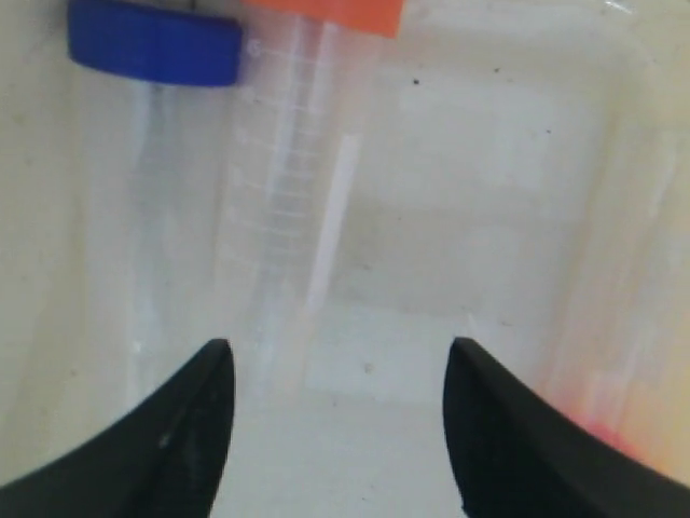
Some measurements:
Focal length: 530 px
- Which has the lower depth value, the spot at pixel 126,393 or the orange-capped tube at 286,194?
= orange-capped tube at 286,194
